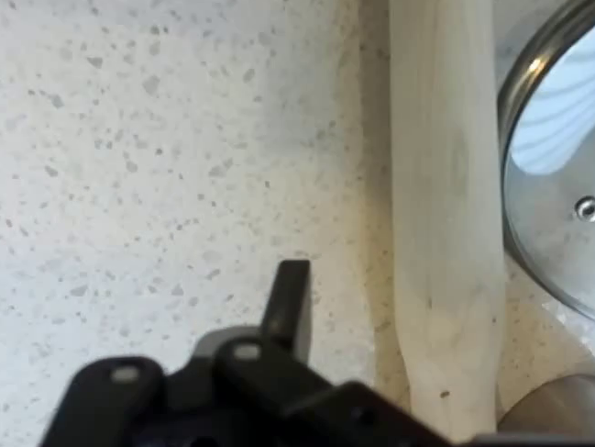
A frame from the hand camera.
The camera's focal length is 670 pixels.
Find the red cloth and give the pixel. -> can't see any red cloth
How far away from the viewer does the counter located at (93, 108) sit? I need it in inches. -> around 8.0 inches
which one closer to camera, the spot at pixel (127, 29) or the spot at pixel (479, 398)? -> the spot at pixel (127, 29)
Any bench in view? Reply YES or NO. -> YES
